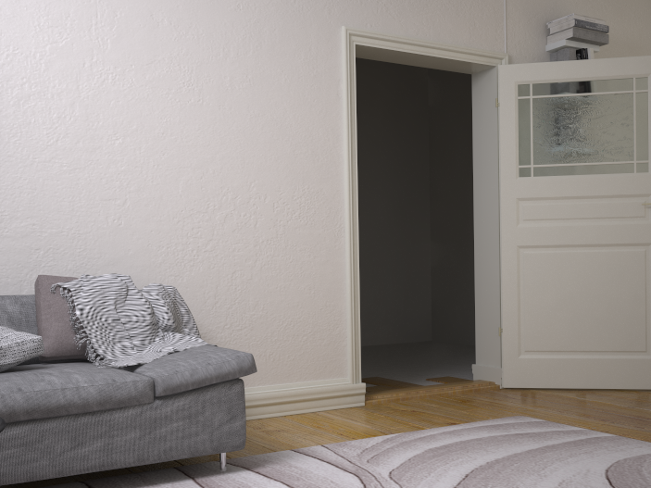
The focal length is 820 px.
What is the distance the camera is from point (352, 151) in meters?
4.96

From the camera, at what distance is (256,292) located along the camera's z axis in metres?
4.64

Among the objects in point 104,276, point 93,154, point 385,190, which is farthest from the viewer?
point 385,190

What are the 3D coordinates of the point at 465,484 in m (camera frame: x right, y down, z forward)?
(0.53, 0.91, 3.02)

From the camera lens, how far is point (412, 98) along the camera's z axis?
927cm

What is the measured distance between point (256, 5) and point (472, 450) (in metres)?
2.72

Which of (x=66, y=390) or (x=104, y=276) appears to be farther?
(x=104, y=276)

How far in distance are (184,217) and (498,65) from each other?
7.88 feet

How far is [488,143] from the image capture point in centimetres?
559

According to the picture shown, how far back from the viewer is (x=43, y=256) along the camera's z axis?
13.5 ft

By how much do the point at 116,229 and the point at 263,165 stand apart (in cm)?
89

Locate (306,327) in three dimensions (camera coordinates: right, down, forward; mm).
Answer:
(-111, 485, 4779)

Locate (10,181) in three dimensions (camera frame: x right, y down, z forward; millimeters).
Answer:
(-1487, -290, 4075)

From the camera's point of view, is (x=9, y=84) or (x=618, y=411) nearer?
(x=9, y=84)

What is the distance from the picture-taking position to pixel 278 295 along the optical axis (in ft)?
15.4

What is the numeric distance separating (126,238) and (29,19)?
3.71 ft

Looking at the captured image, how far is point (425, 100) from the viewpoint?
9.35 m

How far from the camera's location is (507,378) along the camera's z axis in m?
5.38

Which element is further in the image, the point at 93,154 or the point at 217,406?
the point at 93,154

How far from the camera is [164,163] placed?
14.5ft

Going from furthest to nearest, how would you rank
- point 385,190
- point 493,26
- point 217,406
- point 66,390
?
point 385,190 > point 493,26 > point 217,406 > point 66,390

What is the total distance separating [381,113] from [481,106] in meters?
3.47

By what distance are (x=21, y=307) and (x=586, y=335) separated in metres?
3.41
